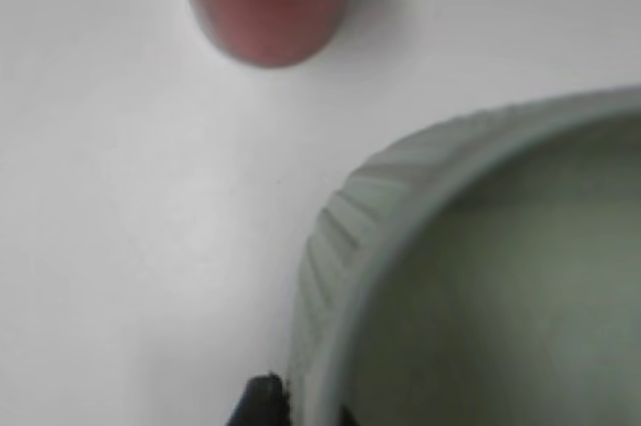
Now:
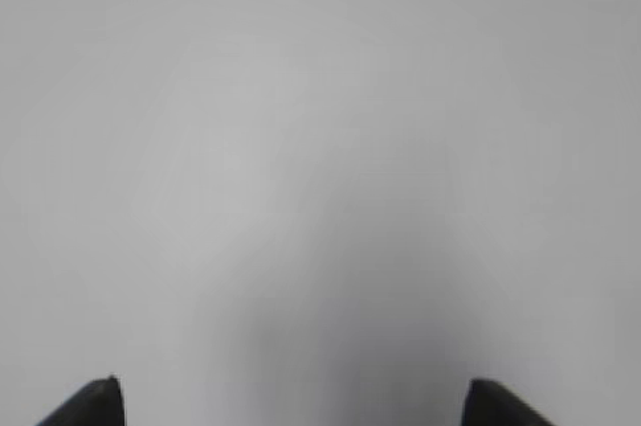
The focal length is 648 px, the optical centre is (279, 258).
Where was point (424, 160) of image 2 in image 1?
out of view
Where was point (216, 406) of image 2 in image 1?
out of view
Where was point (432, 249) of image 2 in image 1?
out of view
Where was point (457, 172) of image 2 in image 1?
out of view
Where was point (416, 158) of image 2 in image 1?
out of view
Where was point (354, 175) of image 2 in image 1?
out of view
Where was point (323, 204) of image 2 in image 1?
out of view
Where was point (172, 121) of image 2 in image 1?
out of view
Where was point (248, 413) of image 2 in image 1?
out of view
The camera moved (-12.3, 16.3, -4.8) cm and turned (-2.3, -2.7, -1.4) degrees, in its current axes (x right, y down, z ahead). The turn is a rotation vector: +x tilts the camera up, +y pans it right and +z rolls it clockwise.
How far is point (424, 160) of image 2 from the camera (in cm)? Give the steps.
In image 1: out of view, so can't triangulate
Depth by eye ≈ 28.8 cm
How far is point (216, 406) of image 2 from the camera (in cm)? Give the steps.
In image 1: out of view, so can't triangulate
Depth by eye ≈ 29.8 cm
